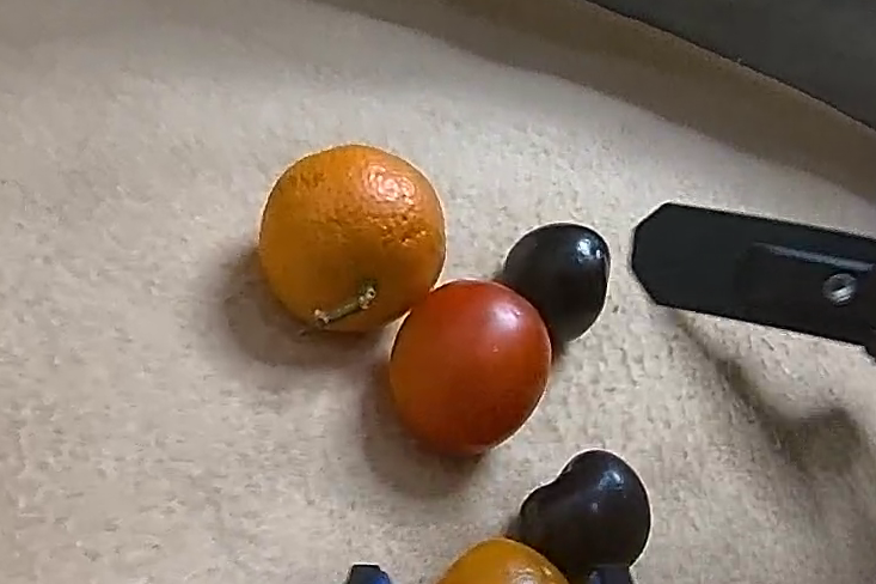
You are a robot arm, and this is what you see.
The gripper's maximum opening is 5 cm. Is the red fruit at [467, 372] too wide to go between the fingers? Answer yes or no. No.
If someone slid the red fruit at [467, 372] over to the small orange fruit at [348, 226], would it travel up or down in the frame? up
